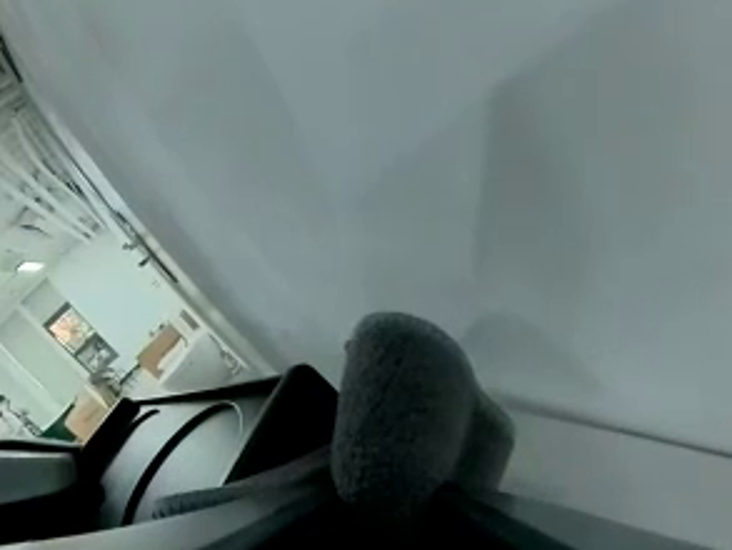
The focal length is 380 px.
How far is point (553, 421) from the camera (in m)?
0.172
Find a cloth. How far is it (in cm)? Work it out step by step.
Position in the image: (405, 396)
Edges: (418, 509), (432, 327)
Size in pixels = sqrt((432 - 418)^2 + (509 - 327)^2) = 183 px
Physical size: about 5.0 cm
Distance = focal length * physical size / size in pixels = 380 * 5.0 / 183 = 10.4 cm
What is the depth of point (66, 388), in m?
5.108
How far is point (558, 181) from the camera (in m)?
0.099
